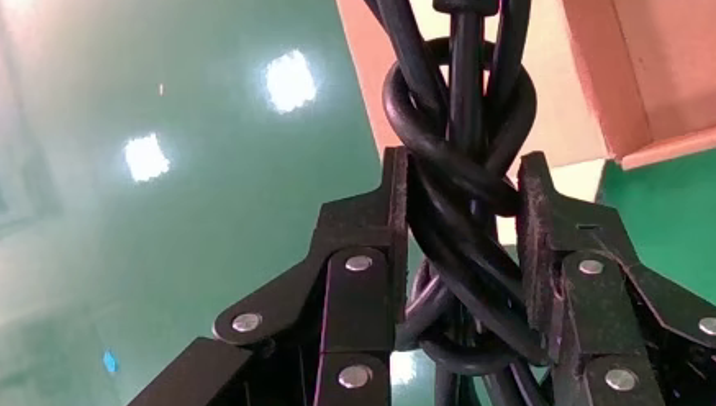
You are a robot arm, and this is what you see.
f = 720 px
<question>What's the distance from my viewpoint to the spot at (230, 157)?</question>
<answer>~746mm.</answer>
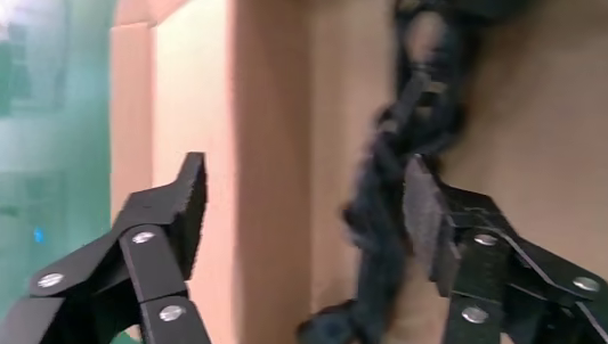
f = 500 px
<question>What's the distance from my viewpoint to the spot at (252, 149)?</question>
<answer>~271mm.</answer>
